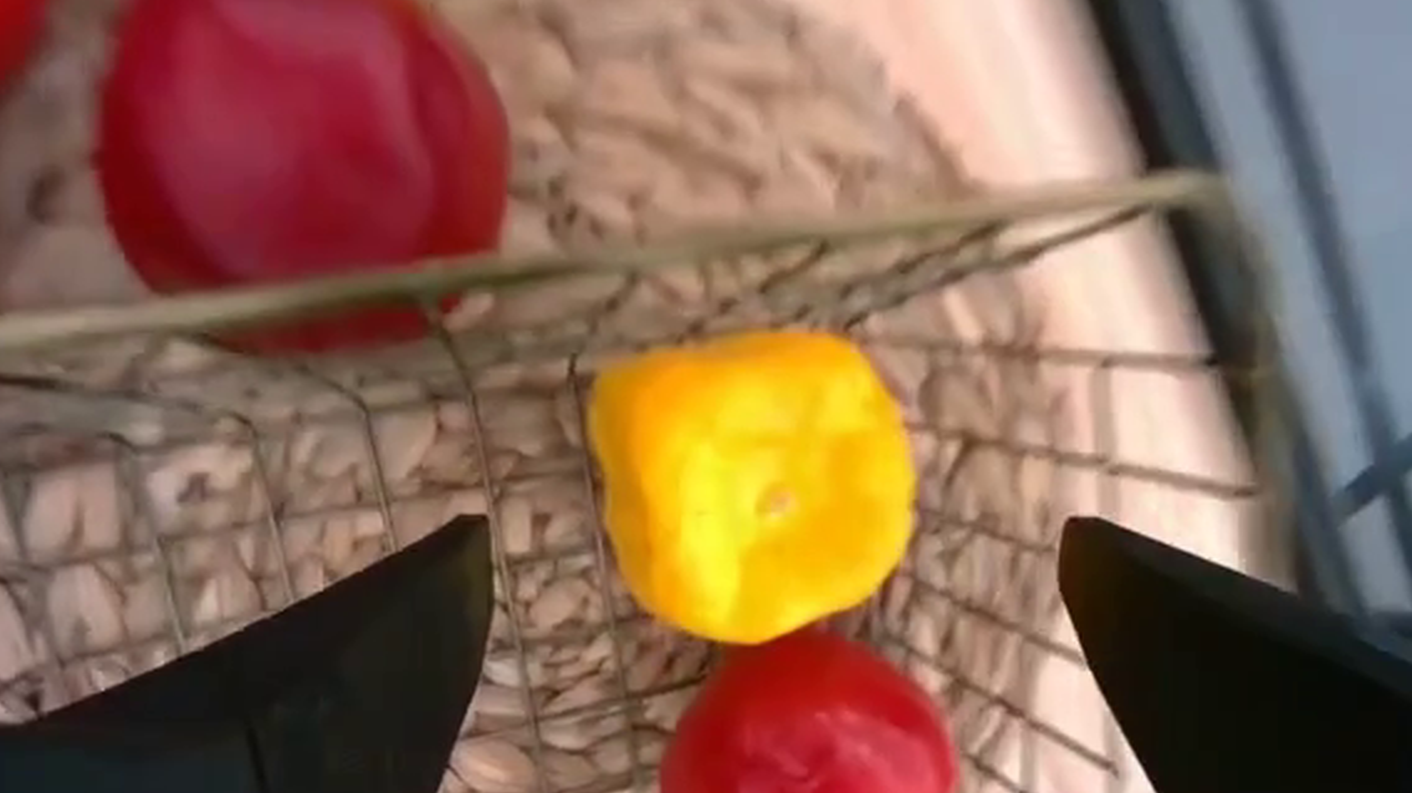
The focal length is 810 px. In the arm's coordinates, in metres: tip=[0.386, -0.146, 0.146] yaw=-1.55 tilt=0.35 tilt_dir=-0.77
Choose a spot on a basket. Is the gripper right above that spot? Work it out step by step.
Basket: pixel (100, 406)
Going straight down, the gripper lands at: (687, 459)
Gap right in the picture ≈ -0.139 m
Gap up in the picture ≈ 0.007 m
Picture right, in the arm's axes = (cos(yaw), sin(yaw)) = (cos(-1.55), sin(-1.55)) = (0.021, -1.000)
Picture up, in the arm's axes = (-sin(yaw), cos(yaw)) = (1.000, 0.021)
Move = gap right × picture right + gap up × picture up = -0.139 × (0.021, -1.000) + 0.007 × (1.000, 0.021) = (0.004, 0.139) m
Goal = tip + move = (0.386, -0.146) + (0.004, 0.139) = (0.390, -0.007) m
Distance to move = √(0.004² + 0.139²) = 0.139 m
Lined up (within 0.02 m)? 0.139 ≥ 0.02, so no
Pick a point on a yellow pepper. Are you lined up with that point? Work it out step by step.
Yellow pepper: pixel (747, 423)
Going straight down, the gripper lands at: (687, 459)
Gap right in the picture ≈ 0.013 m
Gap up in the picture ≈ 0.007 m
Picture right, in the arm's axes = (cos(yaw), sin(yaw)) = (cos(-1.55), sin(-1.55)) = (0.021, -1.000)
Picture up, in the arm's axes = (-sin(yaw), cos(yaw)) = (1.000, 0.021)
Move = gap right × picture right + gap up × picture up = 0.013 × (0.021, -1.000) + 0.007 × (1.000, 0.021) = (0.007, -0.013) m
Goal = tip + move = (0.386, -0.146) + (0.007, -0.013) = (0.393, -0.159) m
Distance to move = √(0.007² + (-0.013)²) = 0.015 m
Lined up (within 0.02 m)? 0.015 < 0.02, so yes
